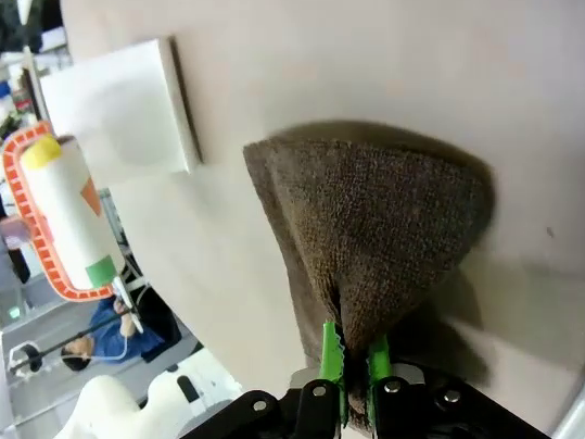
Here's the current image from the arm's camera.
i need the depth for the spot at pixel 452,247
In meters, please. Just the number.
0.123
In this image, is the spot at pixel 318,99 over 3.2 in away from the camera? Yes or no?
yes
